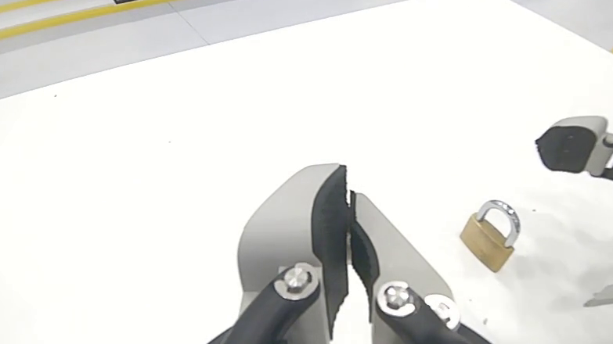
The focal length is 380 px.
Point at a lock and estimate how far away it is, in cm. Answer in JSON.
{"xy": [489, 235], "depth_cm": 30.9}
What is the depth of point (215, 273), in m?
0.298
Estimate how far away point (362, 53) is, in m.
0.531
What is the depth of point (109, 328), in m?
0.261
